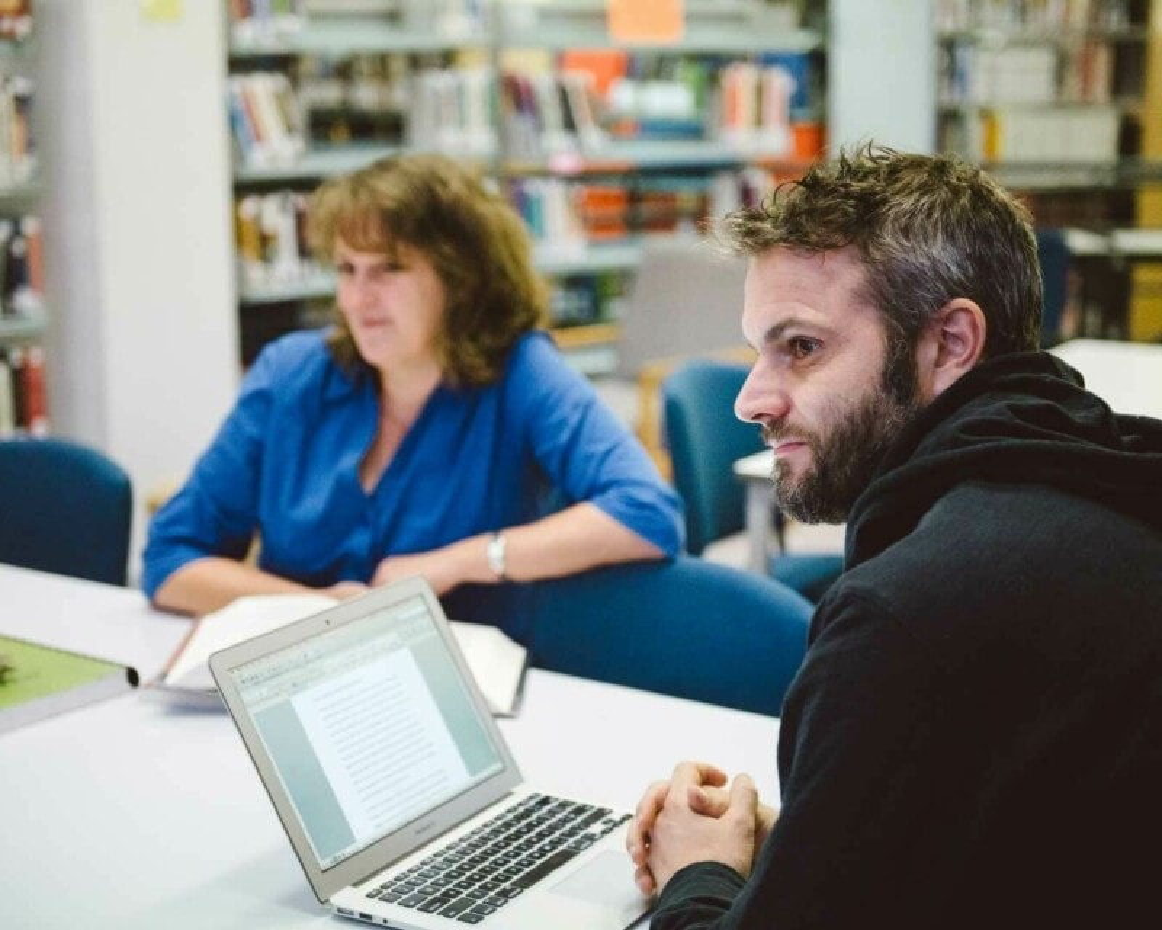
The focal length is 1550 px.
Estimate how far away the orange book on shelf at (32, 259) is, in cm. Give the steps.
Edge pixels: (30, 214), (33, 291)
Actual size ≈ 21.3 cm
Apparent size = √((33 - 30)² + (291 - 214)²) = 77 px
Depth = focal length × actual size / apparent size = 1550 × 21.3 / 77 = 428.8 cm
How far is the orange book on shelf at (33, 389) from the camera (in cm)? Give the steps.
Edge pixels: (32, 346), (37, 434)
Actual size ≈ 25.0 cm
Apparent size = √((37 - 32)² + (434 - 346)²) = 88 px
Depth = focal length × actual size / apparent size = 1550 × 25.0 / 88 = 440.3 cm
